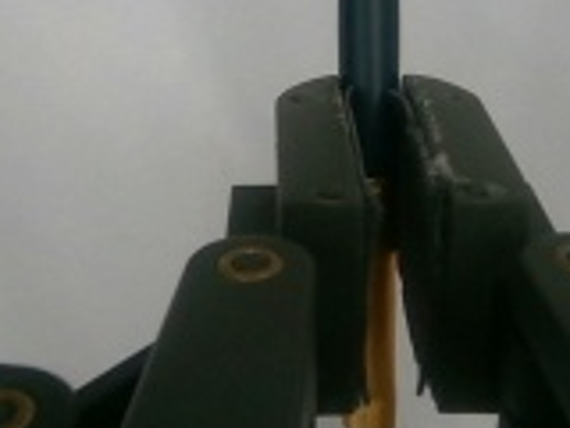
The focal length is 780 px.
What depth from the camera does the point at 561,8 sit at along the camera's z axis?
157 millimetres

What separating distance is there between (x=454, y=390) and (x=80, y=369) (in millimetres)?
91

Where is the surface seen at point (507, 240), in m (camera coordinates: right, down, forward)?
(0.023, 0.003, 0.079)

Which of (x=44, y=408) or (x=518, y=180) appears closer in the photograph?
(x=44, y=408)

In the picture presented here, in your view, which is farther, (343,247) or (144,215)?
(144,215)

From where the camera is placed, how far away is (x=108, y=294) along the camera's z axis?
15.4cm

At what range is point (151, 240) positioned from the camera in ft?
0.509

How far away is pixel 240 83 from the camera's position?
0.159 meters

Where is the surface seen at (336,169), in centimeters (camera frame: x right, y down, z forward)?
(0.6, -0.5, 8.6)

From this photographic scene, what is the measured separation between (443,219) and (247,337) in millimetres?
26

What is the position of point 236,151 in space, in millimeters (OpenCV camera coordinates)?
(-9, -13, 157)

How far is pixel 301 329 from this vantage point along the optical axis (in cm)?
6.6

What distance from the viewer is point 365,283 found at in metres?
0.081

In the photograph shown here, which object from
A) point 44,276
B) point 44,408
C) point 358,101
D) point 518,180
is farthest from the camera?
point 44,276

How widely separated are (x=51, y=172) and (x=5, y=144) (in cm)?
1.2

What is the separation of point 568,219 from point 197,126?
0.250 feet

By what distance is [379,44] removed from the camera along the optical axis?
0.105 meters

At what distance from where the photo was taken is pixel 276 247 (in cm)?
7.8

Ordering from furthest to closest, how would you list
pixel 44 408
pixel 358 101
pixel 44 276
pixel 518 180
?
pixel 44 276 > pixel 358 101 > pixel 518 180 > pixel 44 408

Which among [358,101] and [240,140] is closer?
[358,101]

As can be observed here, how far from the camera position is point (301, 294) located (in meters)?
0.071

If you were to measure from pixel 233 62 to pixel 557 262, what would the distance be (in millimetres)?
99
